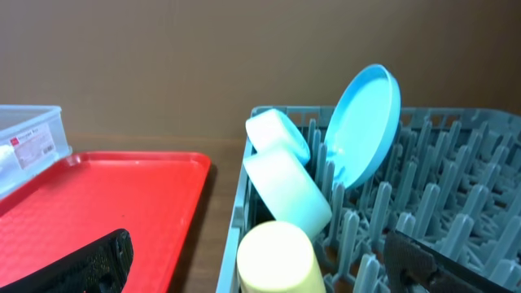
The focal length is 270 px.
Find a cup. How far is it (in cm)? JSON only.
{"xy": [277, 256], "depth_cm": 18.9}
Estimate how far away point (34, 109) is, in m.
0.53
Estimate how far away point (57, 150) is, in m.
0.52
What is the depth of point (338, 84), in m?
0.56
